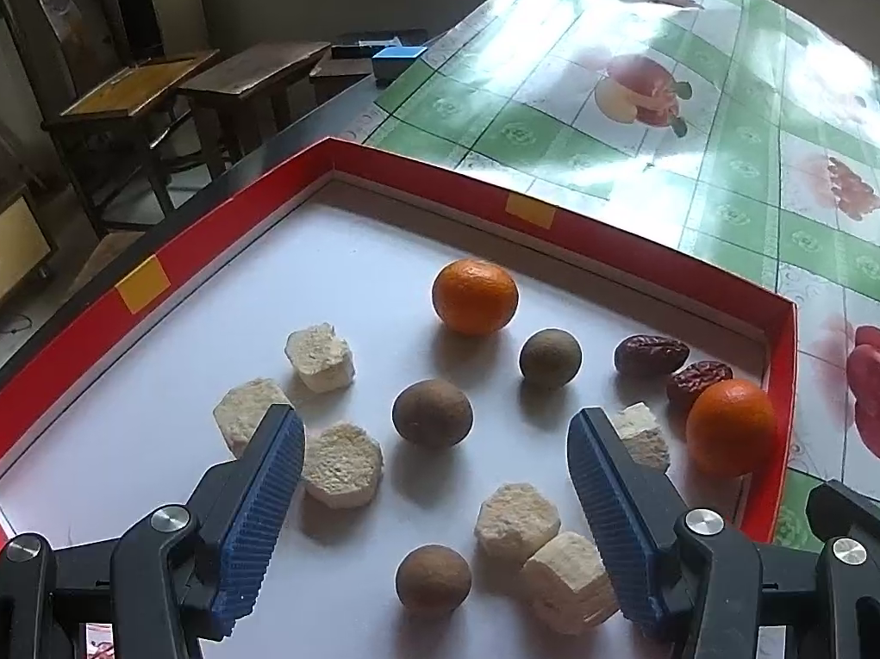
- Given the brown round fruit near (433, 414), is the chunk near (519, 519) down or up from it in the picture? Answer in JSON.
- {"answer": "down"}
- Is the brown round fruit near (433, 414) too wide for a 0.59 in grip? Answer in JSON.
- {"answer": true}
